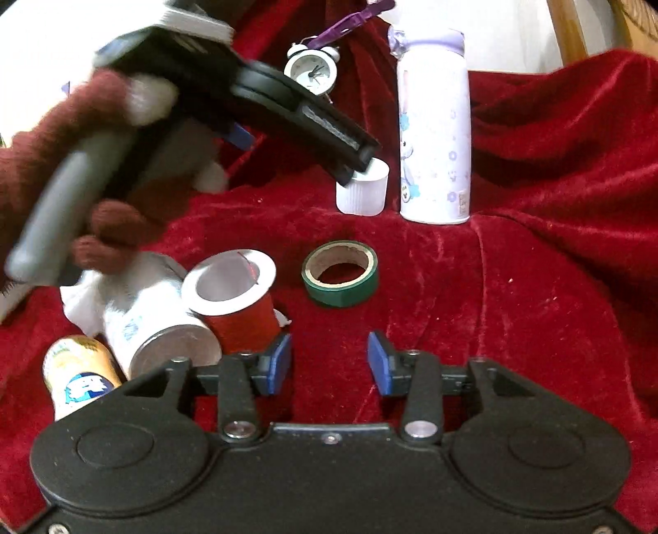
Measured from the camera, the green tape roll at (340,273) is 21.1 cm away.
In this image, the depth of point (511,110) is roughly 23.3 cm.
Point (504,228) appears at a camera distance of 22.2 cm.
